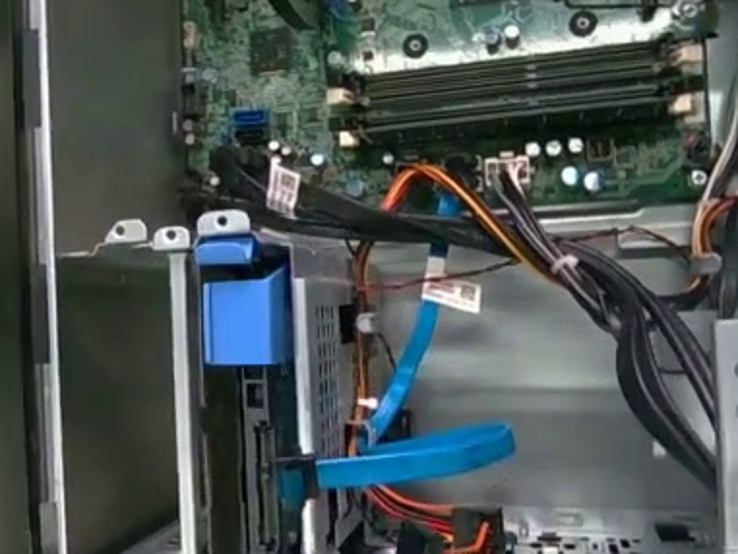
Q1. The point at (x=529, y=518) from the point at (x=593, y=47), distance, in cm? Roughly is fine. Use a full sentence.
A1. The point at (x=529, y=518) and the point at (x=593, y=47) are 22 centimeters apart.

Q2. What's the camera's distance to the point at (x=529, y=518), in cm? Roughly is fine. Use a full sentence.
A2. The point at (x=529, y=518) is at a depth of 37 centimeters.

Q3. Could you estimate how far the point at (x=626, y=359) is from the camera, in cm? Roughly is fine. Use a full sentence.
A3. The scene depth at the point at (x=626, y=359) is 26 centimeters.

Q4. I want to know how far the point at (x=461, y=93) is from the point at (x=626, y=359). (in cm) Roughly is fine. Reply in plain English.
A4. Straight-line distance, the point at (x=461, y=93) to the point at (x=626, y=359): 15 centimeters.

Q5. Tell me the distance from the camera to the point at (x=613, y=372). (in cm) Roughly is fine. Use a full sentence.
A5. In this image, the depth of the point at (x=613, y=372) is roughly 37 centimeters.

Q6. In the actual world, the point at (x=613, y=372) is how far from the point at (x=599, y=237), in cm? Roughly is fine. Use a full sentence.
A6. The actual distance between the point at (x=613, y=372) and the point at (x=599, y=237) is close to 6 centimeters.

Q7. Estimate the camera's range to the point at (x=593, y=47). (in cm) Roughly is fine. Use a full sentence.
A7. From the viewpoint of this photo, the point at (x=593, y=47) is 35 centimeters away.

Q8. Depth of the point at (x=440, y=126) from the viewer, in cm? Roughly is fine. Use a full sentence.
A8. The picture puts the point at (x=440, y=126) at a depth of 34 centimeters.

